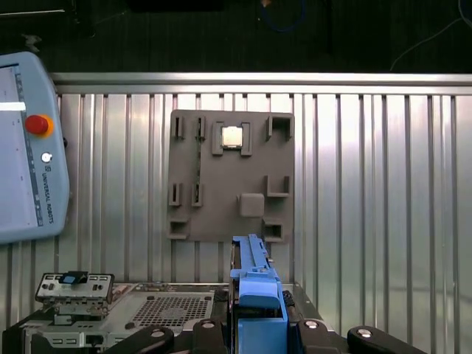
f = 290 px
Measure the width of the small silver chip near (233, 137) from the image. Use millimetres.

32

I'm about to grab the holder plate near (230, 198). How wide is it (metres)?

0.202

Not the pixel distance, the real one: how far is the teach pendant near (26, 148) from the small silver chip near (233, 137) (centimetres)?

32.7

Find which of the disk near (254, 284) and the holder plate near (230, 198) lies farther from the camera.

holder plate

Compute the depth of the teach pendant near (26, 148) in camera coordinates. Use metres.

0.454

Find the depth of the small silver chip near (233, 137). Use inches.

18.6

